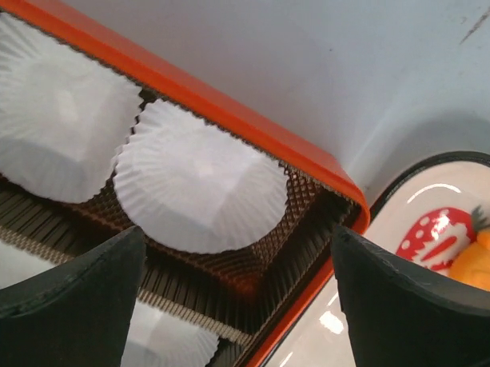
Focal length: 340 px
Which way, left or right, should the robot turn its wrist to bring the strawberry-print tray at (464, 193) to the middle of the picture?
Right
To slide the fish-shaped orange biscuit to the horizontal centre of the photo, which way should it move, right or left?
Left
